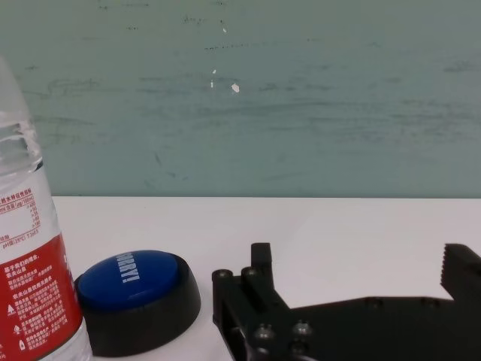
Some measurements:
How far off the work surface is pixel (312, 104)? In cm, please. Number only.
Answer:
10.1
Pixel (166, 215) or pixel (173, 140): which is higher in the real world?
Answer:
pixel (173, 140)
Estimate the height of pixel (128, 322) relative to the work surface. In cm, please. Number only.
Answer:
2.6
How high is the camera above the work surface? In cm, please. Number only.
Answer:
18.7
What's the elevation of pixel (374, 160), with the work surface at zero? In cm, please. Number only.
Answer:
4.0
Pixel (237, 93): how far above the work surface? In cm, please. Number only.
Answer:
11.7
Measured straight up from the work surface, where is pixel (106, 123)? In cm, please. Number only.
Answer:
9.0
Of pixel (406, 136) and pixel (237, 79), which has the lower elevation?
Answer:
pixel (406, 136)
